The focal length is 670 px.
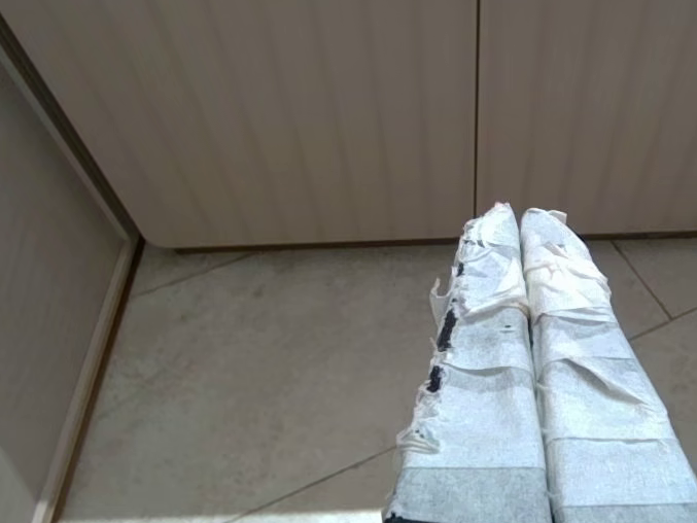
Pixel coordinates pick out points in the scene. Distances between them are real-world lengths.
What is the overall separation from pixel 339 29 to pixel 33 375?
1.595ft

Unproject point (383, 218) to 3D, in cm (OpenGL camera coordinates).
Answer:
(4.7, 5.3, -84.7)

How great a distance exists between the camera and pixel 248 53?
65.7 cm

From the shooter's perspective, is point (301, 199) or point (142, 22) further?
point (301, 199)

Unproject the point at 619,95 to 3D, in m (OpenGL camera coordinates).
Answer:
(0.279, 0.172, -0.656)

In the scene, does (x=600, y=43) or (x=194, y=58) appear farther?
(x=194, y=58)

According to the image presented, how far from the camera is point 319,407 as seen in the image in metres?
0.814

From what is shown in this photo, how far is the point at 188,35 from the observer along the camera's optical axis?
647 mm

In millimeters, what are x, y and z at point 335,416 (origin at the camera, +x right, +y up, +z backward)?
(-13, -185, -805)

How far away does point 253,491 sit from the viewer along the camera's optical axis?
76.7 cm

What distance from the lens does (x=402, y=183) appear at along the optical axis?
793mm

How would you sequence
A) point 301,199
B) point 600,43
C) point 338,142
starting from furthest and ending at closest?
point 301,199 > point 338,142 > point 600,43

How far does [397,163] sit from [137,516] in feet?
1.587

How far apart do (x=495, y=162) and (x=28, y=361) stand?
0.545m

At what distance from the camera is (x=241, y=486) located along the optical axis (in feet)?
2.534

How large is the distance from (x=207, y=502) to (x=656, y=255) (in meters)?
0.648

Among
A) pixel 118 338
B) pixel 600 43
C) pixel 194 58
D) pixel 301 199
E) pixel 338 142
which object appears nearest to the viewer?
pixel 600 43

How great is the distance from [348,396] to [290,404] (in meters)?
0.069

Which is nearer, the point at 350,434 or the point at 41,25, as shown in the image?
the point at 41,25

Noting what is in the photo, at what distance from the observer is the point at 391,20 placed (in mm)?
610

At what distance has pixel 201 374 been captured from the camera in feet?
2.842

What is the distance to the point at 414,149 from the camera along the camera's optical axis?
0.743 meters

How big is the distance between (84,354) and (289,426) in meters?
0.266
